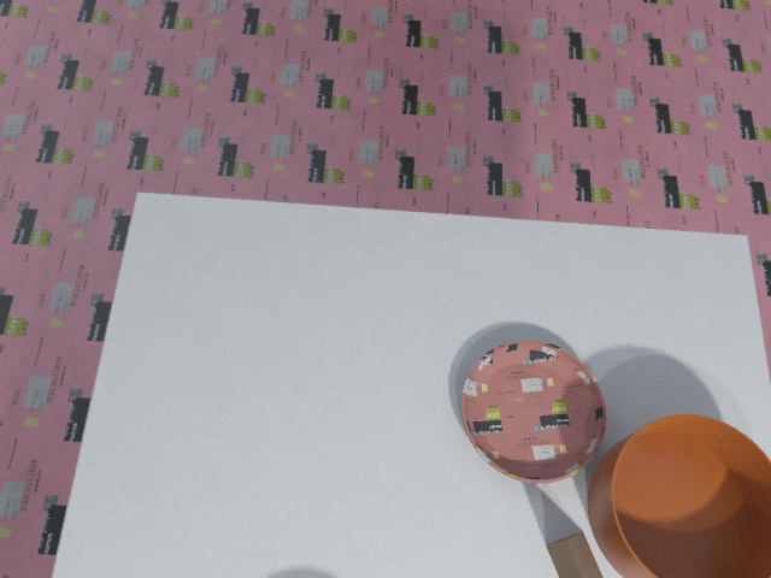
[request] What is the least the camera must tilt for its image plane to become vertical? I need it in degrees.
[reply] 67
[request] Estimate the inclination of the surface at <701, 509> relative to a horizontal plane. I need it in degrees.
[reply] 0
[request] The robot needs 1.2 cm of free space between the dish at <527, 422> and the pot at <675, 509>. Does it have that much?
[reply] No.
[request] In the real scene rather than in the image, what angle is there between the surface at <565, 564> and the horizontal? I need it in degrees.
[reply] 90
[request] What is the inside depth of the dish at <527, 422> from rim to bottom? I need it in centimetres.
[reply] 1.6
